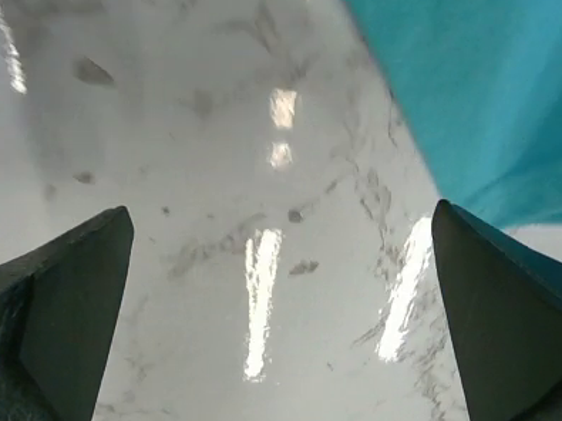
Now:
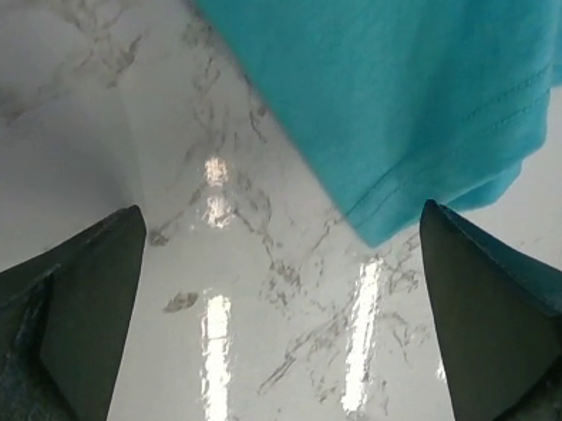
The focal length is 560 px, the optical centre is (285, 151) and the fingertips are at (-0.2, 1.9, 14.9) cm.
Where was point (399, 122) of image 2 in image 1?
[514, 142]
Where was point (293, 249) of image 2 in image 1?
[402, 235]
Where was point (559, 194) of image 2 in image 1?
out of view
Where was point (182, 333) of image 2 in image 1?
[300, 293]
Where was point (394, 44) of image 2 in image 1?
[521, 79]
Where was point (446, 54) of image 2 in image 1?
out of view
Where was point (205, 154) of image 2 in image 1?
[346, 153]
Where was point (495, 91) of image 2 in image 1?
out of view
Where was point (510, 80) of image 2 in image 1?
out of view
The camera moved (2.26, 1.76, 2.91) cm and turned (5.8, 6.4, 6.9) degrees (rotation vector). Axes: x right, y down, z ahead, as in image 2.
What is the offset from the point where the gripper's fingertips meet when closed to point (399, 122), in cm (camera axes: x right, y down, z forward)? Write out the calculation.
Match in image 1: (514, 142)
Lens distortion: small
With the camera's turn undone = (514, 142) rotated by (-5.8, -6.4, -6.9) degrees = (445, 175)
Parallax in y = 175 - 122 = 53 px
Pixels from centre = 175 - 151 = 24 px
Depth = (focal length × move down - pixels from centre × move ahead) / parallax = (560 × 1.76 - 24 × 2.91) / 53 = (985.6 - 69.84) / 53 = 915.76 / 53 = 17.3 cm
Right of the camera = (x - centre x) × depth / focal length = (399 - 285) × 17.3 / 560 = 3.5 cm
Down from the camera = (y - centre y) × depth / focal length = (122 - 151) × 17.3 / 560 = -0.9 cm
Offset = (right, down, depth) - fingertips = (3.5, -0.9, 17.3) - (-0.2, 1.9, 14.9) = (3.7, -2.8, 2.4) cm
Would closing now pinch that exact spot? no
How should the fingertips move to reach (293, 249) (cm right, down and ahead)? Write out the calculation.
Match in image 1: (402, 235)
Lens distortion: small
With the camera's turn undone = (402, 235) rotated by (-5.8, -6.4, -6.9) degrees = (352, 281)
Parallax in x = 352 - 293 = 59 px
Pixels from centre = 352 - 285 = 67 px
Depth = (focal length × move right - pixels from centre × move ahead) / parallax = (560 × 2.26 - 67 × 2.91) / 59 = (1265.6 - 194.97) / 59 = 1070.63 / 59 = 18.1 cm
Right of the camera = (x - centre x) × depth / focal length = (293 - 285) × 18.1 / 560 = 0.3 cm
Down from the camera = (y - centre y) × depth / focal length = (249 - 151) × 18.1 / 560 = 3.2 cm
Offset = (right, down, depth) - fingertips = (0.3, 3.2, 18.1) - (-0.2, 1.9, 14.9) = (0.5, 1.3, 3.2) cm
Would closing now pinch that exact spot? no
